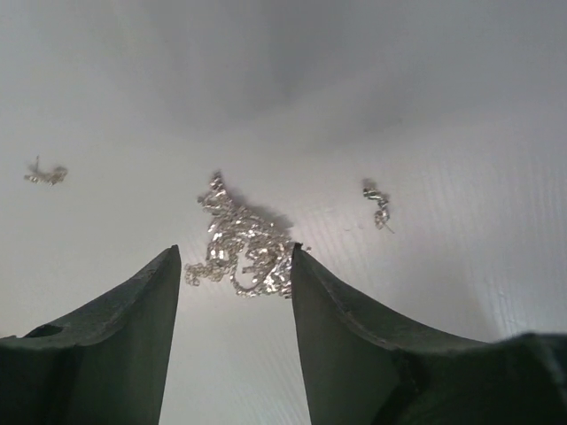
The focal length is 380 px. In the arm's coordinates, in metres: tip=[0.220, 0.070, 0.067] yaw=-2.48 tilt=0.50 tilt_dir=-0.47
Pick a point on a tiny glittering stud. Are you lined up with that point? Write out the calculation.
Tiny glittering stud: pixel (38, 177)
Where the gripper would land: (261, 196)
Offset right in the image ≈ -0.137 m
Offset up in the image ≈ -0.001 m
Image right, in the arm's axes = (cos(yaw), sin(yaw)) = (cos(-2.48), sin(-2.48)) = (-0.789, -0.614)
Image up, in the arm's axes = (-sin(yaw), cos(yaw)) = (0.614, -0.789)
Move = offset right × image right + offset up × image up = -0.137 × (-0.789, -0.614) + (-0.001) × (0.614, -0.789) = (0.107, 0.085) m
Target = tip + move = (0.220, 0.070) + (0.107, 0.085) = (0.327, 0.155) m
Length of the move = √(0.107² + 0.085²) = 0.137 m
Lined up (within 0.02 m)? 0.137 ≥ 0.02, so no
